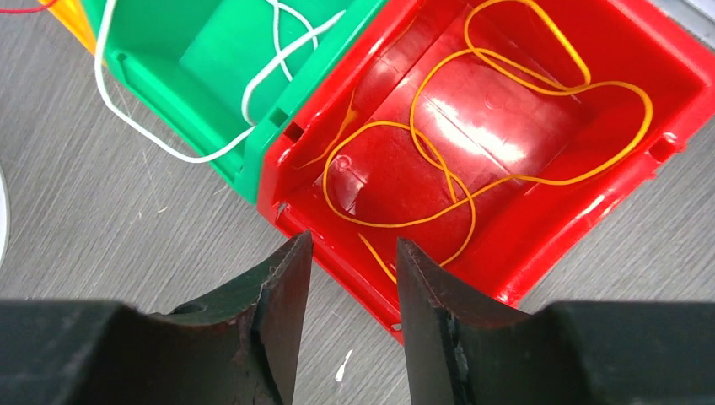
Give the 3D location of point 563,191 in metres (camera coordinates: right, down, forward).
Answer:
(0.092, -0.006, 0.164)

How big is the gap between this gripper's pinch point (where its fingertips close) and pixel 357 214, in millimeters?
80

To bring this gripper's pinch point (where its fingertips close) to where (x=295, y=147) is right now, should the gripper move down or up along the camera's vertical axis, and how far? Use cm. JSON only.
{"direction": "up", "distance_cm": 4.1}

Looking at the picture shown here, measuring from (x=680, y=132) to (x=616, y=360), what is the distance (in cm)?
14.9

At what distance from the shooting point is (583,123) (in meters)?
0.202

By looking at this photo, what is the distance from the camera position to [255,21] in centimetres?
22.7

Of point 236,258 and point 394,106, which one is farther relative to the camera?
point 236,258

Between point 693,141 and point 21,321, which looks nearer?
point 21,321

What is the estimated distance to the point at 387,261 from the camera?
20.8 centimetres

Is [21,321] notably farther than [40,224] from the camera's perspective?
No

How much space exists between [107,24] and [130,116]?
0.293 ft

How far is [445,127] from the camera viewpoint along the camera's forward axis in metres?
0.216

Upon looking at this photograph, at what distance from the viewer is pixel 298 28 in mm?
224

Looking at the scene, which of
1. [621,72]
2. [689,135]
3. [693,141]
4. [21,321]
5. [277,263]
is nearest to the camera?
[21,321]

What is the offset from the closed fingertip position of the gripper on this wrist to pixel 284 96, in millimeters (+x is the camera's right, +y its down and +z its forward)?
(-29, -62, 4)

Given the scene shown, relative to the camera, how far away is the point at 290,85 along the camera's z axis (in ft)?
0.502

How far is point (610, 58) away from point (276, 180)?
0.511 ft

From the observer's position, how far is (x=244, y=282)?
95 millimetres

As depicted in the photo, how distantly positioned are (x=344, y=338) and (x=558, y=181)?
6.36 inches

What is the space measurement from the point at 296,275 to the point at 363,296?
0.098 m

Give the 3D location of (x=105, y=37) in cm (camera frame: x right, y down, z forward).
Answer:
(-12.9, -8.4, 18.3)

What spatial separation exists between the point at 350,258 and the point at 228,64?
0.147 meters

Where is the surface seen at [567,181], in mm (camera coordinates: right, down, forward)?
(94, -10, 163)

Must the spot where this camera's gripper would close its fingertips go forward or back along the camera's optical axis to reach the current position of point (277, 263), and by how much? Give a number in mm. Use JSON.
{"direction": "back", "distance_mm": 41}

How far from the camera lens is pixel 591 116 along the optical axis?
0.199 m

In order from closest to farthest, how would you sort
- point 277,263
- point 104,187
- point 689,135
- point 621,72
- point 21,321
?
point 21,321 < point 277,263 < point 689,135 < point 621,72 < point 104,187

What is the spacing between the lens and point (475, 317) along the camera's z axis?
69 mm
